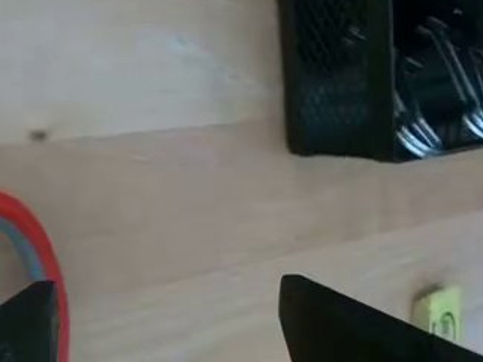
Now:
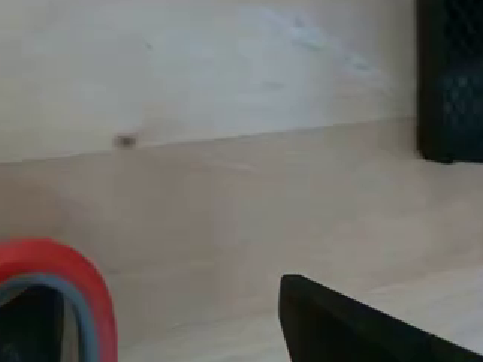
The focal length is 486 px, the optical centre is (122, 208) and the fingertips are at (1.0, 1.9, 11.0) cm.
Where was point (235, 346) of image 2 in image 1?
[140, 312]
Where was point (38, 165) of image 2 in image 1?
out of view
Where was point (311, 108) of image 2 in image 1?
[195, 110]
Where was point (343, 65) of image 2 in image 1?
[219, 75]
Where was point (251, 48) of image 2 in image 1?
[143, 62]
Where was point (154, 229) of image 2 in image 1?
[67, 209]
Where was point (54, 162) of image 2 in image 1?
out of view
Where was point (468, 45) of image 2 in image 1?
[314, 62]
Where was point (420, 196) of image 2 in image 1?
[289, 184]
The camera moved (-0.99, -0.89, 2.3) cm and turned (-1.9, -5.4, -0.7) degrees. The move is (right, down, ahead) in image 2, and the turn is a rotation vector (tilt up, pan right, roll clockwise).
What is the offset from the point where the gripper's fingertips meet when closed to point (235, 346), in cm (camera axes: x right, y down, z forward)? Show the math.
Same point in image 1: (140, 312)
Lens distortion: small
With the camera's turn undone = (140, 312) rotated by (1.9, 5.4, 0.7) degrees = (185, 296)
Shift in x = 185 - 235 = -50 px
Pixels from centre = 185 - 122 = 63 px
Depth = (focal length * move right - pixels from centre * move ahead) / shift = (486 * (-0.99) - 63 * 2.3) / (-50) = (-481.14 - 144.9) / (-50) = -626.04 / (-50) = 12.5 cm
Right of the camera = (x - centre x) * depth / focal length = (235 - 122) * 12.5 / 486 = 2.9 cm
Down from the camera = (y - centre y) * depth / focal length = (346 - 208) * 12.5 / 486 = 3.5 cm
Offset = (right, down, depth) - fingertips = (2.9, 3.5, 12.5) - (1.0, 1.9, 11.0) = (1.9, 1.6, 1.5) cm
Between the fingers? no
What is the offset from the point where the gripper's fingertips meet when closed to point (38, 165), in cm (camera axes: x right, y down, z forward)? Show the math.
Same point in image 1: out of view, so can't triangulate
Depth ≈ 9.9 cm
Right of the camera = (x - centre x) * depth / focal length = (38 - 122) * 9.9 / 486 = -1.7 cm
Down from the camera = (y - centre y) * depth / focal length = (165 - 208) * 9.9 / 486 = -0.9 cm
Offset = (right, down, depth) - fingertips = (-1.7, -0.9, 9.9) - (1.0, 1.9, 11.0) = (-2.7, -2.8, -1.1) cm
Between the fingers? no
